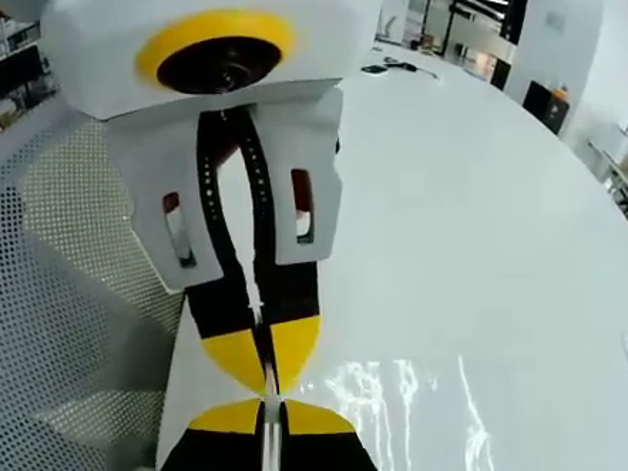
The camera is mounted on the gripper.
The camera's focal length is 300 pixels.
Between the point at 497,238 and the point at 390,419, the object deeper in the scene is the point at 497,238.
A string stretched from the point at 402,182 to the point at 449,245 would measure 0.103 metres.
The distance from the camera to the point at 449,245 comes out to 0.294 metres.
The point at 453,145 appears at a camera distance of 0.484 metres.
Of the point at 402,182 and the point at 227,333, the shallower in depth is the point at 227,333.
